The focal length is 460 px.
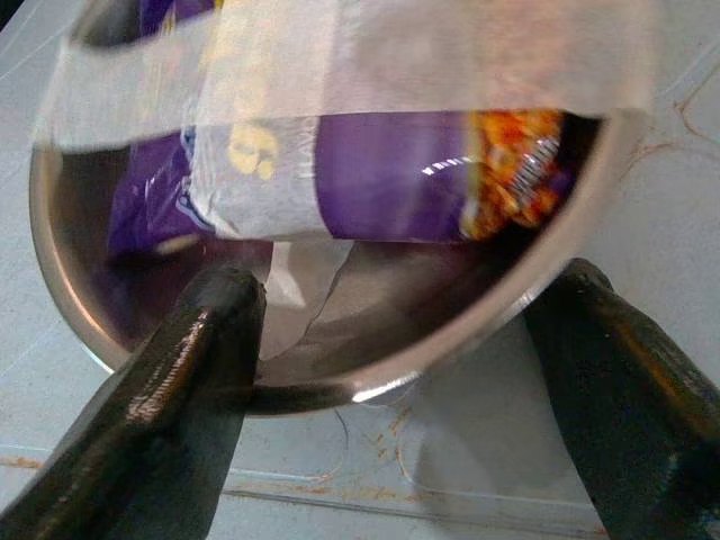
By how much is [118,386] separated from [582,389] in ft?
0.236

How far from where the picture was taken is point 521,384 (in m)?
0.099

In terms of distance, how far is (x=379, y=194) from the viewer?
85 millimetres

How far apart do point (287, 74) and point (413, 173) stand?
3.5cm

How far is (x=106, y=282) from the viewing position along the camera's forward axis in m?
0.123

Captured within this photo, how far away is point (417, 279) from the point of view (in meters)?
0.111

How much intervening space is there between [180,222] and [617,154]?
0.296 feet

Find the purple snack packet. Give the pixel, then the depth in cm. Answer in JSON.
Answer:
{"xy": [370, 181], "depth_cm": 8.5}

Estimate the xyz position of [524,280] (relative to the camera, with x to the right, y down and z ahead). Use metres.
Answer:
(0.026, 0.002, 0.073)

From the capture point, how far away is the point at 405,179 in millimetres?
82

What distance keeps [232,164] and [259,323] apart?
34 mm

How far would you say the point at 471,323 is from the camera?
0.238 ft

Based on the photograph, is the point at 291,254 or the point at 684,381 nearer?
the point at 684,381

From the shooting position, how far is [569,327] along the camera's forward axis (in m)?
0.080

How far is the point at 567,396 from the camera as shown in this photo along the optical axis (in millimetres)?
81

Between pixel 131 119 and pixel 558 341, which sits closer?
pixel 558 341

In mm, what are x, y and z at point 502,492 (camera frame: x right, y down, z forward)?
(29, 46, 92)
